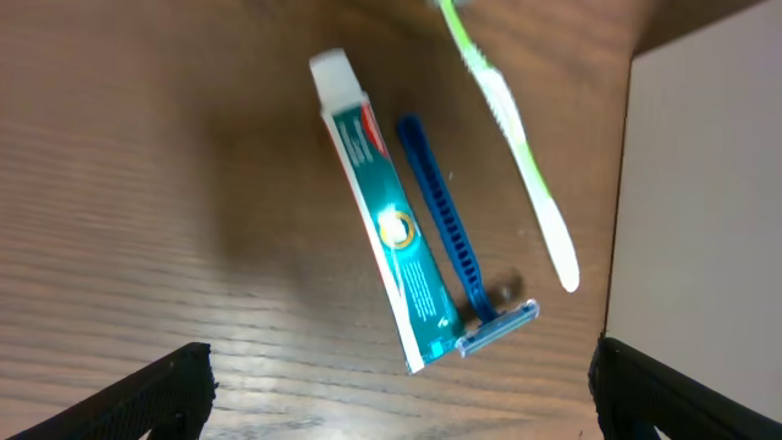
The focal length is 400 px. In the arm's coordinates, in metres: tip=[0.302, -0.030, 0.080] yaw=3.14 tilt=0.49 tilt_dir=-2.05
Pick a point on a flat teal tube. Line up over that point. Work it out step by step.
Flat teal tube: pixel (385, 226)
Going straight down, the gripper lands at: (345, 289)
Error right in the image ~ 0.014 m
Error up in the image ~ 0.030 m
Image right, in the arm's axes = (cos(yaw), sin(yaw)) = (cos(3.14), sin(3.14)) = (-1.000, 0.002)
Image up, in the arm's axes = (-sin(yaw), cos(yaw)) = (-0.002, -1.000)
Move = error right * image right + error up * image up = 0.014 * (-1.000, 0.002) + 0.030 * (-0.002, -1.000) = (-0.014, -0.030) m
New position = tip + move = (0.302, -0.030) + (-0.014, -0.030) = (0.288, -0.060) m
Distance to move = sqrt((-0.014)**2 + (-0.030)**2) = 0.033 m
Lined up before moving (within 0.02 m)? 0.033 >= 0.02, so no
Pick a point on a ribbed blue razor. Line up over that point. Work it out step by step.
Ribbed blue razor: pixel (439, 213)
Going straight down, the gripper lands at: (345, 289)
Error right in the image ~ 0.042 m
Error up in the image ~ 0.036 m
Image right, in the arm's axes = (cos(yaw), sin(yaw)) = (cos(3.14), sin(3.14)) = (-1.000, 0.002)
Image up, in the arm's axes = (-sin(yaw), cos(yaw)) = (-0.002, -1.000)
Move = error right * image right + error up * image up = 0.042 * (-1.000, 0.002) + 0.036 * (-0.002, -1.000) = (-0.042, -0.036) m
New position = tip + move = (0.302, -0.030) + (-0.042, -0.036) = (0.260, -0.066) m
Distance to move = sqrt((-0.042)**2 + (-0.036)**2) = 0.055 m
Lined up before moving (within 0.02 m)? 0.055 >= 0.02, so no
